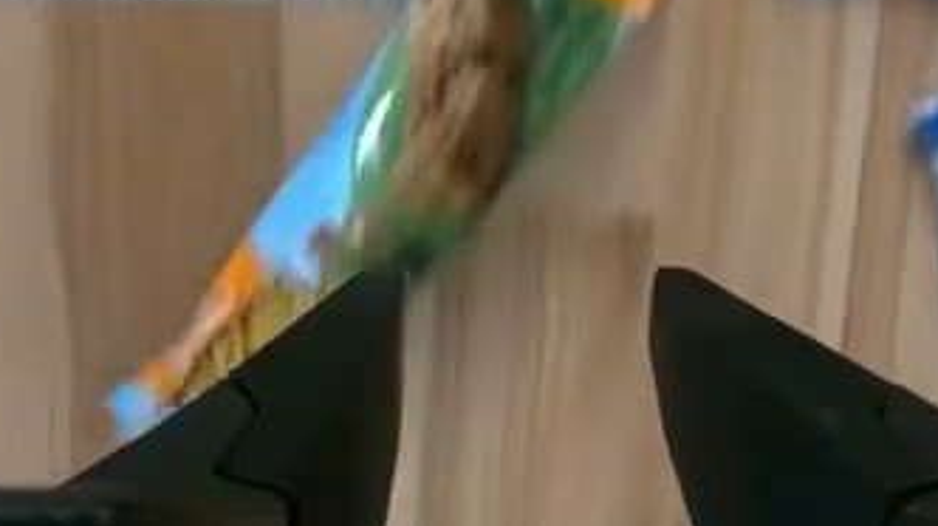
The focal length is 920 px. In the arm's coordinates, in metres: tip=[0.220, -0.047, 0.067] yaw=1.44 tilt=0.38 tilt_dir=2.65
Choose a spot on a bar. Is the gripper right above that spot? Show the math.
Bar: at (396, 148)
Going straight down, the gripper lands at: (463, 255)
Offset right in the image ≈ -0.014 m
Offset up in the image ≈ 0.020 m
Image right, in the arm's axes = (cos(yaw), sin(yaw)) = (cos(1.44), sin(1.44)) = (0.130, 0.991)
Image up, in the arm's axes = (-sin(yaw), cos(yaw)) = (-0.991, 0.130)
Move = offset right × image right + offset up × image up = -0.014 × (0.130, 0.991) + 0.020 × (-0.991, 0.130) = (-0.022, -0.011) m
New position = tip + move = (0.220, -0.047) + (-0.022, -0.011) = (0.198, -0.058) m
Distance to move = √((-0.022)² + (-0.011)²) = 0.025 m
Lined up (within 0.02 m)? 0.025 ≥ 0.02, so no
